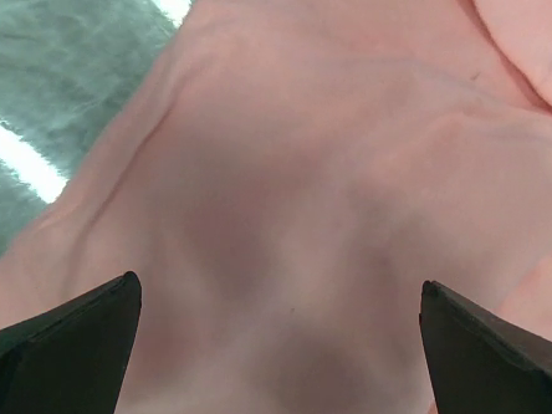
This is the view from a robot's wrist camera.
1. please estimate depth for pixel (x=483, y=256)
That's 19.7 centimeters.
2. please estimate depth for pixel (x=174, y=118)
That's 17.0 centimeters.
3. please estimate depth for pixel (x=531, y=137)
That's 19.7 centimeters.
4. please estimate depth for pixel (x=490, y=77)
That's 18.9 centimeters.
